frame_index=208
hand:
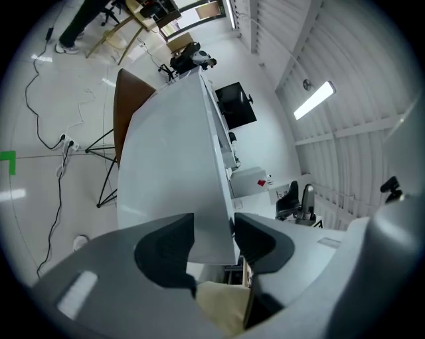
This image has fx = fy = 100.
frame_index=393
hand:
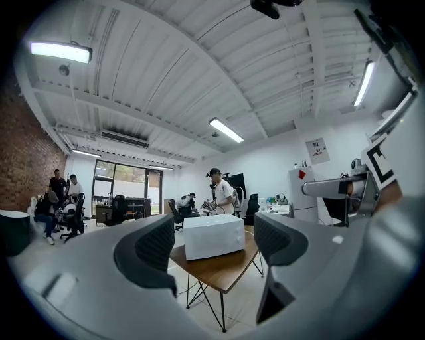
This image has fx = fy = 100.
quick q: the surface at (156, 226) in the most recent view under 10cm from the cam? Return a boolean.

true

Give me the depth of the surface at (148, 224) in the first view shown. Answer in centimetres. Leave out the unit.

5.8

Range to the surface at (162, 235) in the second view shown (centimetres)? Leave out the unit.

6.4

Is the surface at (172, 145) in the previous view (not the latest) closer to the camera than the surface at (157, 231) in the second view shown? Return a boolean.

false

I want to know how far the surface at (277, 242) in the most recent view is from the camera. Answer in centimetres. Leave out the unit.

5.3

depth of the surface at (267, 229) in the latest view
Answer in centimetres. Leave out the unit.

6.5

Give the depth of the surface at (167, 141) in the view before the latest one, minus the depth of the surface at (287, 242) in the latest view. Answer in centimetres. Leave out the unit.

7.3

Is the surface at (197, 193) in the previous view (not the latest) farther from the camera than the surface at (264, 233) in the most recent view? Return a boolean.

true

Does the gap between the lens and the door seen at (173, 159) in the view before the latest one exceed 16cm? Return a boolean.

false

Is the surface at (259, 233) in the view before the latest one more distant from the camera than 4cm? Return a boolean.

true

